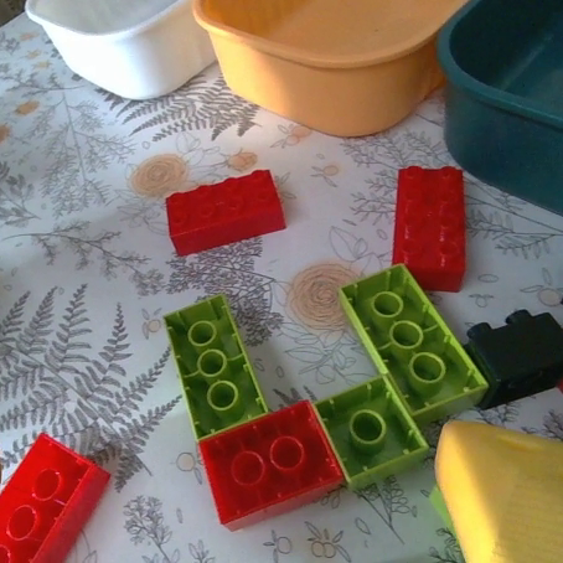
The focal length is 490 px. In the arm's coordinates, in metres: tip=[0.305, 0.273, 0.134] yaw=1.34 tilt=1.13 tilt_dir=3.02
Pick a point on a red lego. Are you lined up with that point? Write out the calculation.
Red lego: at (270, 464)
Where the gripper would land if lowered straight down: (287, 548)
Offset right in the image ≈ -0.002 m
Offset up in the image ≈ 0.025 m
Image right, in the arm's axes = (cos(yaw), sin(yaw)) = (cos(1.34), sin(1.34)) = (0.229, 0.973)
Image up, in the arm's axes = (-sin(yaw), cos(yaw)) = (-0.973, 0.229)
Move = offset right · image right + offset up · image up = -0.002 · (0.229, 0.973) + 0.025 · (-0.973, 0.229) = (-0.025, 0.004) m
Target = tip + move = (0.305, 0.273) + (-0.025, 0.004) = (0.280, 0.277) m
Length of the move = √((-0.025)² + 0.004²) = 0.025 m
Lined up (within 0.02 m)? 0.025 ≥ 0.02, so no
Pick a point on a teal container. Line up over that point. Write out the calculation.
Teal container: at (521, 51)
Where the gripper would land if lowered straight down: (287, 548)
Offset right in the image ≈ 0.179 m
Offset up in the image ≈ 0.259 m
Image right, in the arm's axes = (cos(yaw), sin(yaw)) = (cos(1.34), sin(1.34)) = (0.229, 0.973)
Image up, in the arm's axes = (-sin(yaw), cos(yaw)) = (-0.973, 0.229)
Move = offset right · image right + offset up · image up = 0.179 · (0.229, 0.973) + 0.259 · (-0.973, 0.229) = (-0.211, 0.233) m
Target = tip + move = (0.305, 0.273) + (-0.211, 0.233) = (0.094, 0.506) m
Length of the move = √((-0.211)² + 0.233²) = 0.314 m
Lined up already (within 0.02 m)? 0.314 ≥ 0.02, so no
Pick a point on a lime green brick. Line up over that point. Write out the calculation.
Lime green brick: at (413, 349)
Where the gripper would land if lowered straight down: (287, 548)
Offset right in the image ≈ 0.061 m
Offset up in the image ≈ 0.064 m
Image right, in the arm's axes = (cos(yaw), sin(yaw)) = (cos(1.34), sin(1.34)) = (0.229, 0.973)
Image up, in the arm's axes = (-sin(yaw), cos(yaw)) = (-0.973, 0.229)
Move = offset right · image right + offset up · image up = 0.061 · (0.229, 0.973) + 0.064 · (-0.973, 0.229) = (-0.048, 0.074) m
Target = tip + move = (0.305, 0.273) + (-0.048, 0.074) = (0.257, 0.347) m
Length of the move = √((-0.048)² + 0.074²) = 0.088 m
Lined up already (within 0.02 m)? 0.088 ≥ 0.02, so no
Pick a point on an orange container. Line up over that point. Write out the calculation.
Orange container: at (345, 63)
Where the gripper would land if lowered straight down: (287, 548)
Offset right in the image ≈ 0.060 m
Offset up in the image ≈ 0.201 m
Image right, in the arm's axes = (cos(yaw), sin(yaw)) = (cos(1.34), sin(1.34)) = (0.229, 0.973)
Image up, in the arm's axes = (-sin(yaw), cos(yaw)) = (-0.973, 0.229)
Move = offset right · image right + offset up · image up = 0.060 · (0.229, 0.973) + 0.201 · (-0.973, 0.229) = (-0.182, 0.104) m
Target = tip + move = (0.305, 0.273) + (-0.182, 0.104) = (0.123, 0.377) m
Length of the move = √((-0.182)² + 0.104²) = 0.210 m
Lined up already (within 0.02 m)? 0.210 ≥ 0.02, so no
